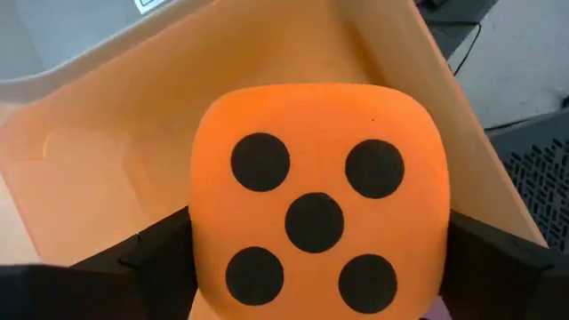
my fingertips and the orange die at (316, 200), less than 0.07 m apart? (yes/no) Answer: yes
